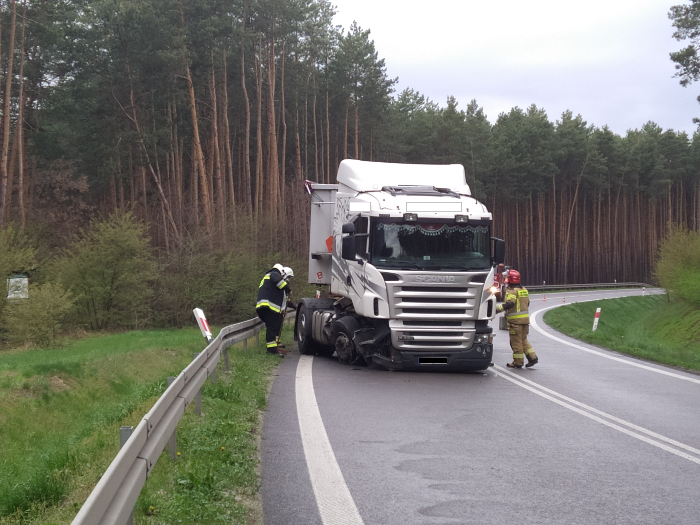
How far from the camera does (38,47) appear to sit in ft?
115

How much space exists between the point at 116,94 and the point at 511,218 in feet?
157

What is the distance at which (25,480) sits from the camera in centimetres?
660

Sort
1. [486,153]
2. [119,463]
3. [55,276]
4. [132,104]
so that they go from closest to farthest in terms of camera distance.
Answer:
[119,463], [55,276], [132,104], [486,153]

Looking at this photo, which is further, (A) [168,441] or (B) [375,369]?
(B) [375,369]

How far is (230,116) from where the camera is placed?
47.9m

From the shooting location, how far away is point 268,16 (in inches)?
1495

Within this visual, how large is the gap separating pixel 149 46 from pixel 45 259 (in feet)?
38.6

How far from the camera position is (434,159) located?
60.1 meters

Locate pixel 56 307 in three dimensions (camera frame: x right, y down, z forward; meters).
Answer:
(-7.47, 1.14, 19.22)

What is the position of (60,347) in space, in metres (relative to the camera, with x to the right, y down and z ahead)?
(-7.33, 2.16, 19.12)

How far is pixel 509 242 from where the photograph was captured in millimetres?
74688

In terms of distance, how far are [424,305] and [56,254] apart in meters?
19.3

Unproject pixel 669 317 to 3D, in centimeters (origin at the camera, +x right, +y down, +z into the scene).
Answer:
(1524, 261, 3597)

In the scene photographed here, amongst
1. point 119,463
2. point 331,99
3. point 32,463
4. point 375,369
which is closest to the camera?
point 119,463

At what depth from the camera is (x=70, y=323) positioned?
23.4 metres

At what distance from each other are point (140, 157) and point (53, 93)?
7.48 meters

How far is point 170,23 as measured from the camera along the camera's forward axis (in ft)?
111

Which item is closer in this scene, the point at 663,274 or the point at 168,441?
the point at 168,441

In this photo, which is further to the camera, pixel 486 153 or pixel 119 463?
pixel 486 153

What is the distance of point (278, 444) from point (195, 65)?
30.6 m

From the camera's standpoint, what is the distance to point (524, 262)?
2881 inches

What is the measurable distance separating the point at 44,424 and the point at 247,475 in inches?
245
